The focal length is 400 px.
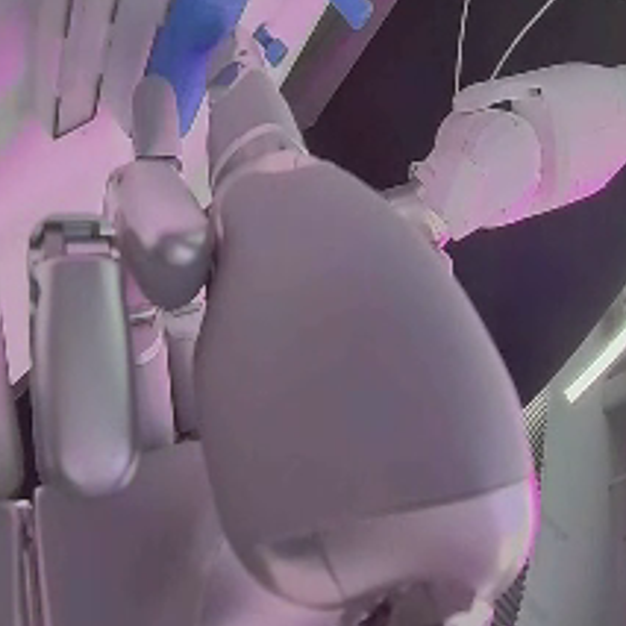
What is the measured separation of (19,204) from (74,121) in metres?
0.05

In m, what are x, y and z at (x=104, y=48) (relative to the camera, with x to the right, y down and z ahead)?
(-0.064, -0.064, 0.099)

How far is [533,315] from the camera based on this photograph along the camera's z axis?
1006 mm

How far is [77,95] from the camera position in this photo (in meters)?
0.10

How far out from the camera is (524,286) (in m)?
0.98

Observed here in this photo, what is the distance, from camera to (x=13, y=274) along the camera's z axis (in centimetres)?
16.5

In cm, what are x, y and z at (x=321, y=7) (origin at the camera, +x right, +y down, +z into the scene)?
(1.4, -19.7, 28.3)

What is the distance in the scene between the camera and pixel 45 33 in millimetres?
81

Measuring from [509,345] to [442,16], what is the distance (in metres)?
0.73

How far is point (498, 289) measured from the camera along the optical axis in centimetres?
100.2

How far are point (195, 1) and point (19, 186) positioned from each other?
0.307 ft

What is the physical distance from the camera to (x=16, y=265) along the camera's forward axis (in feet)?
0.53

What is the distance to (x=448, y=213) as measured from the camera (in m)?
0.34

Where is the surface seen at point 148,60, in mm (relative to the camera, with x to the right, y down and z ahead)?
(-56, -69, 116)

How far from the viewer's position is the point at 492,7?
1.955ft

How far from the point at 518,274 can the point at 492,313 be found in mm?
112
